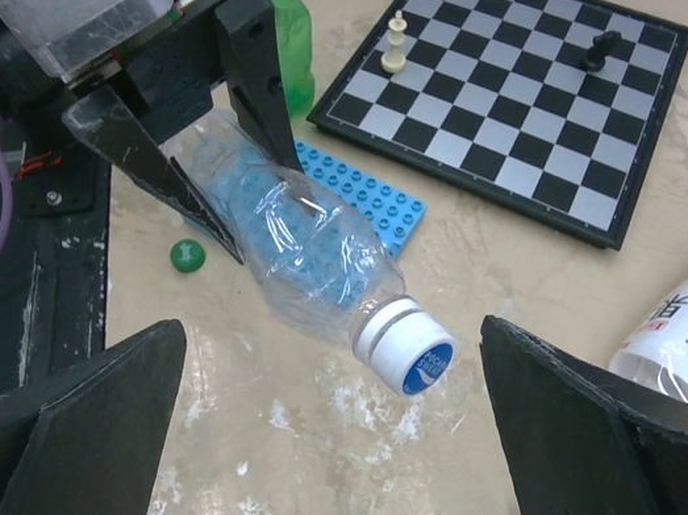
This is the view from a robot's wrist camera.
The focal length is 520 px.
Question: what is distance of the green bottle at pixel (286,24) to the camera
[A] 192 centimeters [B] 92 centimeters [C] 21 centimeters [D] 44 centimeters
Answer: D

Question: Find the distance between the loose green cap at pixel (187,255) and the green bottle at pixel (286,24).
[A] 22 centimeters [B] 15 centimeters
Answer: A

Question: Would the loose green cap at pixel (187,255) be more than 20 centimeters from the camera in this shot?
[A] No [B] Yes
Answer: B

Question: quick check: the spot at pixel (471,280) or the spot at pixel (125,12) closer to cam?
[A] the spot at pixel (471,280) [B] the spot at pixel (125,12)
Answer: B

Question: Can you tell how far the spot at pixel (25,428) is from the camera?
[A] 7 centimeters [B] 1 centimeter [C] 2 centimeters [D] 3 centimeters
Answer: A

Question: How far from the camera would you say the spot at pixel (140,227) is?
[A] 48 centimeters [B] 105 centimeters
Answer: A

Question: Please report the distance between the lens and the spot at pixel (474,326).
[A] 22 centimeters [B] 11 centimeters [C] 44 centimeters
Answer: C

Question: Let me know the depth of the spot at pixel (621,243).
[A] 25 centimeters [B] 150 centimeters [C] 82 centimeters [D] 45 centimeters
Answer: D

